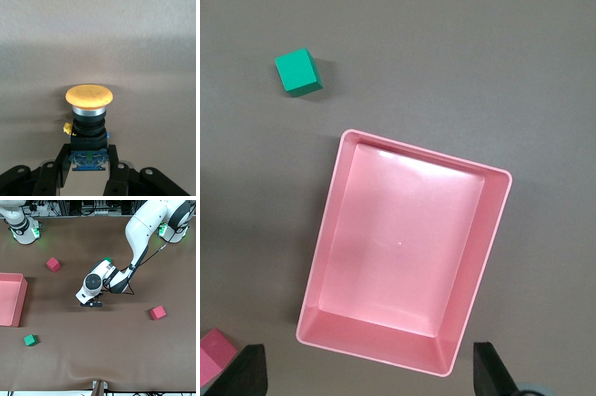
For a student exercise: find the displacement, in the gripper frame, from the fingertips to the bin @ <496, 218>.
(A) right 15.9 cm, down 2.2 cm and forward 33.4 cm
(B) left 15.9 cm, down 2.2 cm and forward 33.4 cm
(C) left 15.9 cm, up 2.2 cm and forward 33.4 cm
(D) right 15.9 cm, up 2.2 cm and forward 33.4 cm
D
